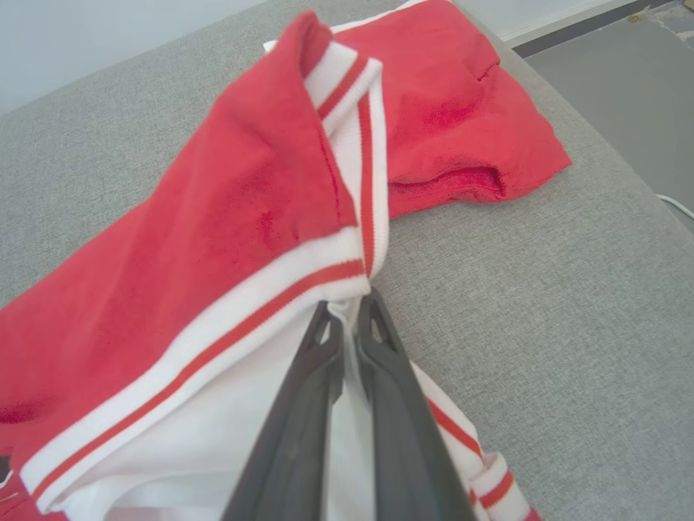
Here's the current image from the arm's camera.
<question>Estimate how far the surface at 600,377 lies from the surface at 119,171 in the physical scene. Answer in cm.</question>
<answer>approx 33.1 centimeters</answer>
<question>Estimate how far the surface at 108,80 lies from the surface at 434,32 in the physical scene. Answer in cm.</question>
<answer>approx 27.8 centimeters</answer>
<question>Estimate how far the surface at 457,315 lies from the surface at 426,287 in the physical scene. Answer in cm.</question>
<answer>approx 2.3 centimeters</answer>
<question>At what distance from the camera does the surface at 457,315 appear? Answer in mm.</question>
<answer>The surface at 457,315 sits about 198 millimeters away.</answer>
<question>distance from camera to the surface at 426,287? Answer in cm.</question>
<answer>The depth is 20.6 centimeters.</answer>
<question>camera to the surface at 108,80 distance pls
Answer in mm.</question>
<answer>Somewhere near 323 millimeters.</answer>
